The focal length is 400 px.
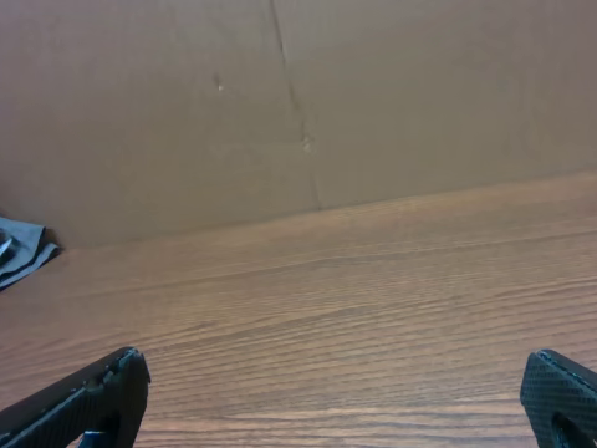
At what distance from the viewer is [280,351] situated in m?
0.378

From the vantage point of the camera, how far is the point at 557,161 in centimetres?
55.0

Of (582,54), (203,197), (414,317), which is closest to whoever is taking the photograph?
(414,317)

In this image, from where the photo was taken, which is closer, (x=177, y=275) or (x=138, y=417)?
(x=138, y=417)

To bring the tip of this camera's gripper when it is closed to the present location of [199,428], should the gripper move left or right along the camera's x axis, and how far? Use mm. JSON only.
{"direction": "left", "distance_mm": 85}

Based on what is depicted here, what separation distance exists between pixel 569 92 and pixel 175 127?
0.557m

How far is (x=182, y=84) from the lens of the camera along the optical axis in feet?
1.925

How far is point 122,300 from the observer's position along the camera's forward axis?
0.544m

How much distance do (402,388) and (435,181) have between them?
0.370 metres

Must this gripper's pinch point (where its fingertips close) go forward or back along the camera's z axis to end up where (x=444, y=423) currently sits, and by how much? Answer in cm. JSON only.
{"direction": "forward", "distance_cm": 17.3}

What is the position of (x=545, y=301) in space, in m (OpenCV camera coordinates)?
(0.221, 0.070, 0.342)

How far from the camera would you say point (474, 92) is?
52.8 centimetres

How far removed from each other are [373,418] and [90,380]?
0.255 m

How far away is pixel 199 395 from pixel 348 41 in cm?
45.1

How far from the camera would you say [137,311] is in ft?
1.669

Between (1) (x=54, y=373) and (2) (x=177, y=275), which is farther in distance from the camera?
(2) (x=177, y=275)

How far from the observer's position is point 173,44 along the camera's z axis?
0.563 meters

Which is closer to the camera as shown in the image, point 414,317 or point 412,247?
point 414,317

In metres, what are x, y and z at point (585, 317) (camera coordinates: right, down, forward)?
(0.238, 0.078, 0.314)

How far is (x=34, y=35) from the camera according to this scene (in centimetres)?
58.8

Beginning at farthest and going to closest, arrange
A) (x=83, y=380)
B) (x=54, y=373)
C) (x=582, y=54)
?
(x=582, y=54), (x=54, y=373), (x=83, y=380)

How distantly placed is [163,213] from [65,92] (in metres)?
0.223

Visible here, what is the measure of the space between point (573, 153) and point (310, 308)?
0.442 metres

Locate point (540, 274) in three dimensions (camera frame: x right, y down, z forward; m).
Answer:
(0.237, 0.050, 0.375)

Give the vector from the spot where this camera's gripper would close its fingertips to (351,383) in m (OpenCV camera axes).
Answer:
(0.034, 0.094, 0.227)

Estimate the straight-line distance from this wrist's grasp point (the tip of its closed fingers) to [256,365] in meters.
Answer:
0.294

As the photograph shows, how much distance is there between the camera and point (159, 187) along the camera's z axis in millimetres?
670
